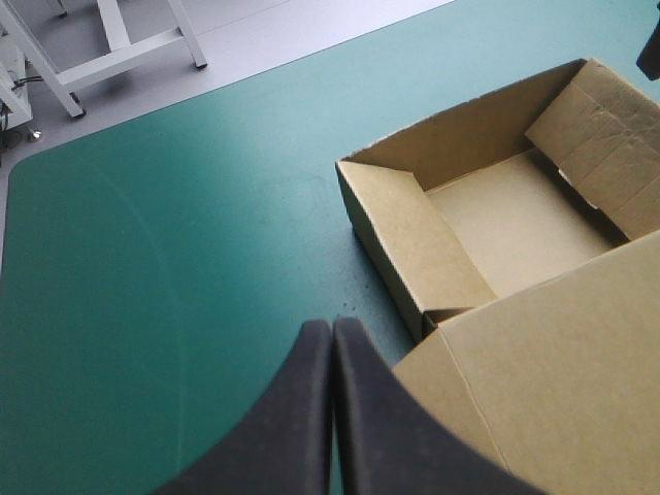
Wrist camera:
Guess how far the spot at [364, 94] is from the lens. Use cm. A rough figure will do.
The spot at [364, 94] sits about 69 cm away.
Of the spot at [22, 433] and the spot at [416, 285], which sits deeper in the scene?
The spot at [22, 433] lies farther out.
camera to the spot at [228, 178] longer than camera to the spot at [608, 196]? True or false?
True
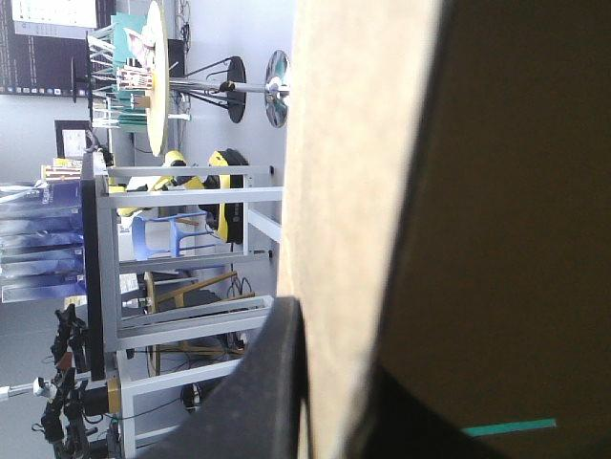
Guess how far the spot at [148, 40] is from the lens. Use cm. A rough figure will do.
The spot at [148, 40] sits about 325 cm away.
Of the spot at [56, 73] and the spot at [49, 294], which sits deeper in the scene?
The spot at [56, 73] lies farther out.
camera to the spot at [57, 410] longer than camera to the spot at [153, 82]? True or false?
False
